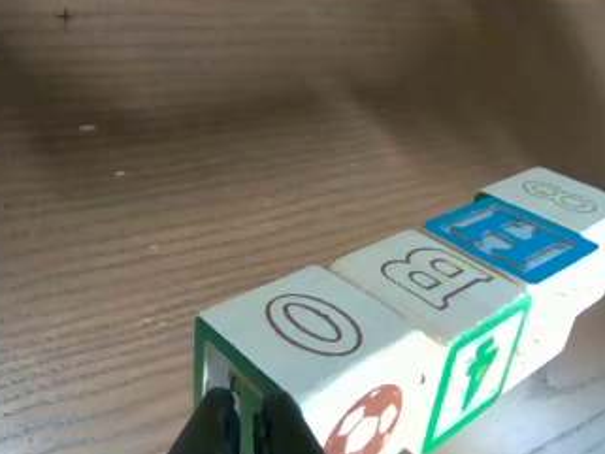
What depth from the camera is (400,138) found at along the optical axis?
0.284 m

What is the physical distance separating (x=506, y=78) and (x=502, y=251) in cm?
23.3

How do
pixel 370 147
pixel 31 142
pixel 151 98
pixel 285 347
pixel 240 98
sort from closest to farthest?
pixel 285 347 → pixel 31 142 → pixel 151 98 → pixel 240 98 → pixel 370 147

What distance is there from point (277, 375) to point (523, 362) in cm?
6.7

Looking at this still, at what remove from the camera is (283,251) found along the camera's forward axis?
9.34 inches

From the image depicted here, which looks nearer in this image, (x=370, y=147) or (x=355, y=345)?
(x=355, y=345)

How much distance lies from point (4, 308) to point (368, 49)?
18.5 centimetres

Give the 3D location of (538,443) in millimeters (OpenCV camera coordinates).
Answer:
(127, 118, 348)

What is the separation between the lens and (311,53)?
0.823 feet

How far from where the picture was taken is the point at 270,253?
0.765 ft

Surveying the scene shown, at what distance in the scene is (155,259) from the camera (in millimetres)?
202

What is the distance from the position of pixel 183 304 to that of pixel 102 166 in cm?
5.4

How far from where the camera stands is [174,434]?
0.670 feet

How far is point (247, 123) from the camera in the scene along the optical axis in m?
0.229

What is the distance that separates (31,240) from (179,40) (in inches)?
3.41

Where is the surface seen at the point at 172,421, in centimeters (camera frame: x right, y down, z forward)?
(-4.4, 6.5, 20.4)

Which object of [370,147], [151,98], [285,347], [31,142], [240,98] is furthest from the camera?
[370,147]

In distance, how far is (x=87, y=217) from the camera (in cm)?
18.7

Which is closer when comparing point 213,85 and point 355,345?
point 355,345

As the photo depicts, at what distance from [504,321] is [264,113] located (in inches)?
5.43

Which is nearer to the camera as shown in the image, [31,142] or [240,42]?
[31,142]

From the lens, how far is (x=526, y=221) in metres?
0.148

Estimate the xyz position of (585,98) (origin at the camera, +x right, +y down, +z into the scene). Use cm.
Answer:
(17.8, -8.2, 39.9)
